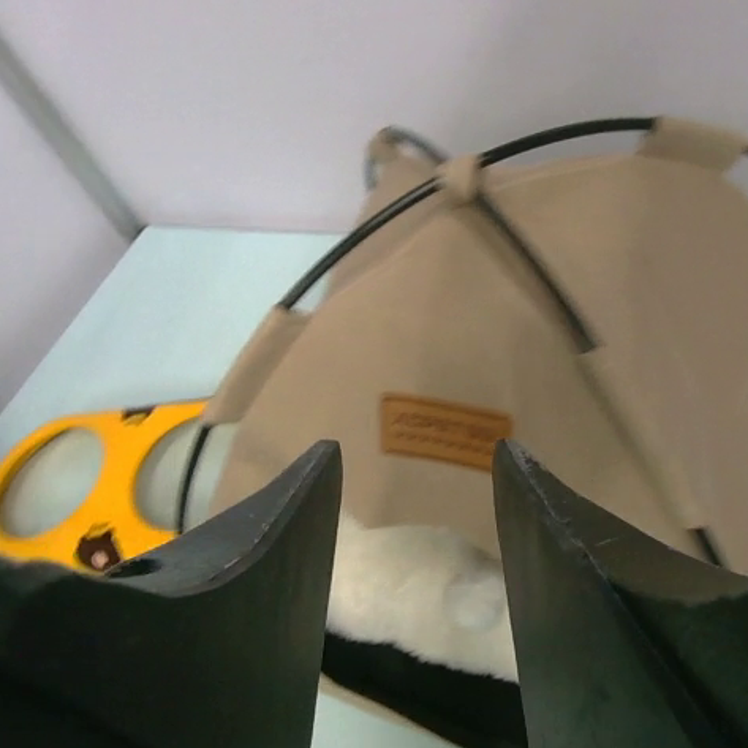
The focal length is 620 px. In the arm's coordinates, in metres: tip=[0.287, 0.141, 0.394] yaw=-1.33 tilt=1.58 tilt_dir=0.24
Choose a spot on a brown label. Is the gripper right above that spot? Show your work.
Brown label: at (426, 427)
Going straight down, the gripper lands at: (556, 738)
Offset right in the image ~ -0.022 m
Offset up in the image ~ 0.078 m
Image right, in the arm's axes = (cos(yaw), sin(yaw)) = (cos(-1.33), sin(-1.33)) = (0.238, -0.971)
Image up, in the arm's axes = (-sin(yaw), cos(yaw)) = (0.971, 0.238)
Move = offset right * image right + offset up * image up = -0.022 * (0.238, -0.971) + 0.078 * (0.971, 0.238) = (0.071, 0.040) m
Goal = tip + move = (0.287, 0.141) + (0.071, 0.040) = (0.358, 0.181) m
Distance to move = sqrt(0.071**2 + 0.040**2) = 0.081 m
Lined up (within 0.02 m)? 0.081 >= 0.02, so no
